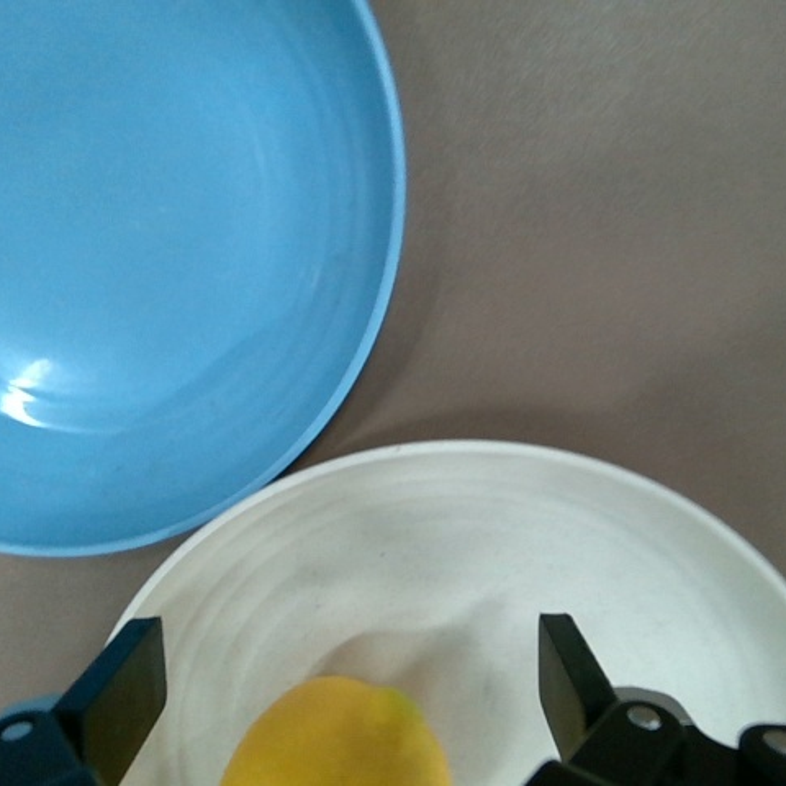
Operator: In the image from the wrist camera, what shift lines the gripper up on the lemon?
Robot: 0.4 cm to the left / 2.6 cm down
Operator: Operator question: is the blue plate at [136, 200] on the right of the gripper? Yes or no?
Robot: no
Operator: Along the gripper's pointing direction, how far is the fingertip plane from the blue plate?
Robot: 3.5 cm
Operator: According to the camera on the gripper, do we move up or down to point at the blue plate?
Robot: up
